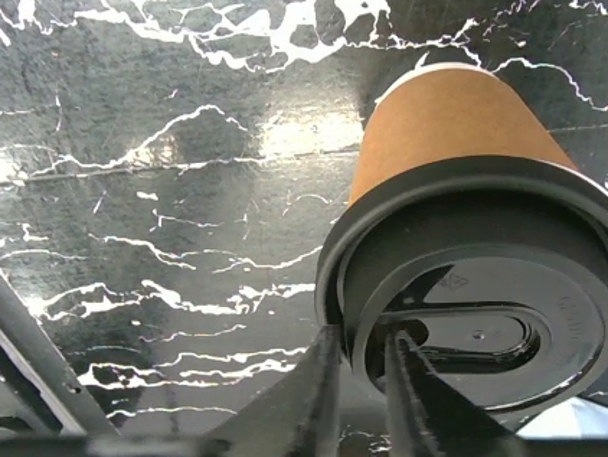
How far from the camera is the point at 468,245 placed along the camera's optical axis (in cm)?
11.8

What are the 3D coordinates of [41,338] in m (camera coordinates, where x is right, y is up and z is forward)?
(-0.145, -0.062, 0.328)

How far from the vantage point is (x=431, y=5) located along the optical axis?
0.647 ft

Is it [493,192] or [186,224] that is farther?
[186,224]

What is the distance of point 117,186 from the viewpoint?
0.257 metres

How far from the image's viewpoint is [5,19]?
216 millimetres

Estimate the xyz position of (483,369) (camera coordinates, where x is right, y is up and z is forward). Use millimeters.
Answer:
(49, -38, 147)

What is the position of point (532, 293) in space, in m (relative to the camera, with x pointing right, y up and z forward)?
(0.053, -0.015, 0.125)

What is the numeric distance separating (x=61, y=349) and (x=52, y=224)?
0.094 meters

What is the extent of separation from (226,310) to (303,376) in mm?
201

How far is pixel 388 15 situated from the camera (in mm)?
201

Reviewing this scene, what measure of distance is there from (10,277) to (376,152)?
0.219 metres

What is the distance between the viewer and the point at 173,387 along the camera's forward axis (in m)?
0.347

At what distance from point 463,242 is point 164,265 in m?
0.195

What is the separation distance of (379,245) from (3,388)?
315mm

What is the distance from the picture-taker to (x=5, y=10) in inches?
8.43

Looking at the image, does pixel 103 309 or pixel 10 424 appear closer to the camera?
pixel 103 309

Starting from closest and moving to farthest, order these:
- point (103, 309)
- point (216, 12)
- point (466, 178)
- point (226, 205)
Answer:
point (466, 178) < point (216, 12) < point (226, 205) < point (103, 309)

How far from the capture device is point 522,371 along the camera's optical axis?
145mm

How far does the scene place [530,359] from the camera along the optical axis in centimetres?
14.1

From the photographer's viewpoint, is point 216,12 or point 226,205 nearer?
point 216,12

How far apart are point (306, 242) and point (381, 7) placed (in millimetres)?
112

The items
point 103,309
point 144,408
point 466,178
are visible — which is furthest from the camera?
point 144,408
